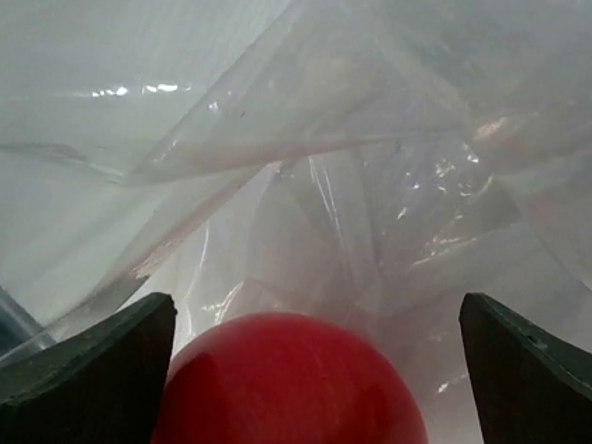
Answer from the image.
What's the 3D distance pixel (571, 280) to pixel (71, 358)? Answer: 13.2 cm
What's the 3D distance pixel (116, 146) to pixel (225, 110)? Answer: 5.4 cm
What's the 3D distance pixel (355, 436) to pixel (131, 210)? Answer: 14.4 cm
